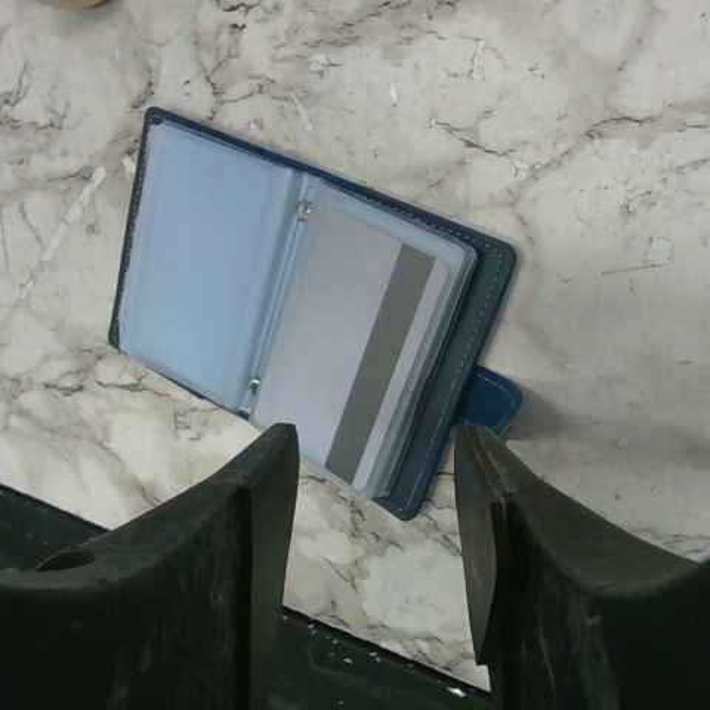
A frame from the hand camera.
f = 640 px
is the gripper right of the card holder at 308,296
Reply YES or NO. YES
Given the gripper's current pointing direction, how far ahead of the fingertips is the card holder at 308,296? Close to 7.9cm.
